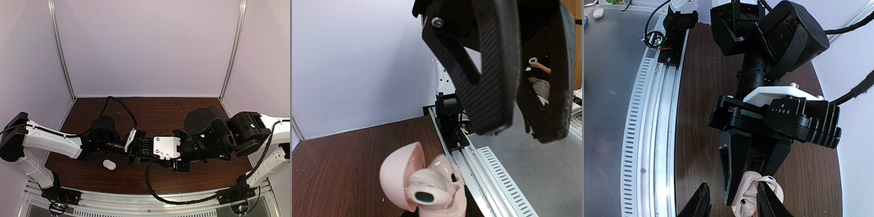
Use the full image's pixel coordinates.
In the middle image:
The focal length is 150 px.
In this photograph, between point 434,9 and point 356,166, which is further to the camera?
point 356,166

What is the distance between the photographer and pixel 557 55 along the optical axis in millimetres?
54

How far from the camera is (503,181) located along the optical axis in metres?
0.320

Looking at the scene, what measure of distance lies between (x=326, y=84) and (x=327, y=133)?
23.5 centimetres

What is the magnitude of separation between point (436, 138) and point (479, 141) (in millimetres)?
142

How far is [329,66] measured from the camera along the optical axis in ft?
1.647

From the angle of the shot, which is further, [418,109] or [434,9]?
[418,109]

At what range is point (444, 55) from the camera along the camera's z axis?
71mm

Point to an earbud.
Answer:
(427, 194)

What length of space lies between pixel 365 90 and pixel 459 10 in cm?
61.6

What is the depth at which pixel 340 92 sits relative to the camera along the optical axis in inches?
22.05

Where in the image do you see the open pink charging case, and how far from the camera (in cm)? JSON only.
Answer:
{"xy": [397, 173], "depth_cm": 5.5}

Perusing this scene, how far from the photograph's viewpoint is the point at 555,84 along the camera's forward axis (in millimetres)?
56

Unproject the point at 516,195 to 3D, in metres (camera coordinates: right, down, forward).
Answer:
(0.168, 0.186, 0.279)

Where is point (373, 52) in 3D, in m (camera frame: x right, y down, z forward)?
(-0.267, -0.241, 0.529)

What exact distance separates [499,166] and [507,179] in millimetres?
46

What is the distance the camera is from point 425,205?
53mm

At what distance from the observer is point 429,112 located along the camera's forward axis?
0.666 meters

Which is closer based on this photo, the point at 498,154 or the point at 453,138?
the point at 498,154
